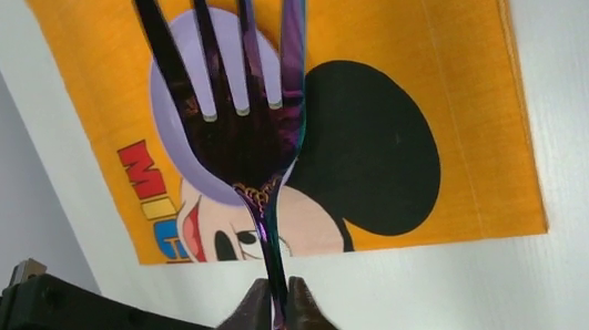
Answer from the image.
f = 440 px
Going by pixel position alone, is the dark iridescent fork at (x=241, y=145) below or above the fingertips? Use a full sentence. In the photo, the dark iridescent fork at (x=241, y=145) is above the fingertips.
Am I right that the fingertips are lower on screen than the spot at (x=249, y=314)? No.
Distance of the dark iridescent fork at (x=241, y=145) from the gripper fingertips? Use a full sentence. The Euclidean distance from the gripper fingertips to the dark iridescent fork at (x=241, y=145) is 0.047 meters.
